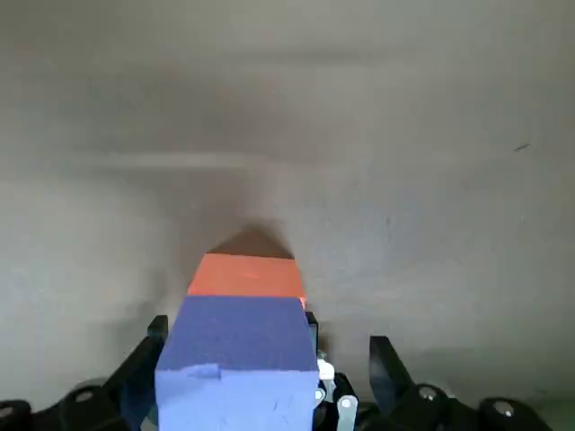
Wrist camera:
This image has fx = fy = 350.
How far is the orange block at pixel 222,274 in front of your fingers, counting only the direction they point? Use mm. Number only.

43

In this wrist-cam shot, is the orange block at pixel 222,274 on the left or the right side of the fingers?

left

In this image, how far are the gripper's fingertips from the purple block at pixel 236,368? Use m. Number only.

0.044

